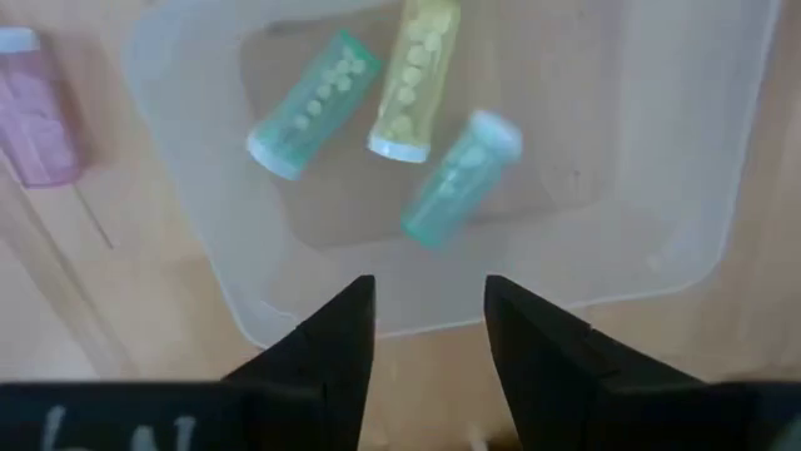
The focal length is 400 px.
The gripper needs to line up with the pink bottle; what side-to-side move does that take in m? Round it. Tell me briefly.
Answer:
Roughly 0.17 m to the left for the pink bottle.
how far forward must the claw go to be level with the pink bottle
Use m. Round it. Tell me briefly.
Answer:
0.08 m forward.
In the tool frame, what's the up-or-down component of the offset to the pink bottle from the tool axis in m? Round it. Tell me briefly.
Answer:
Shift 0.03 m up to line up.
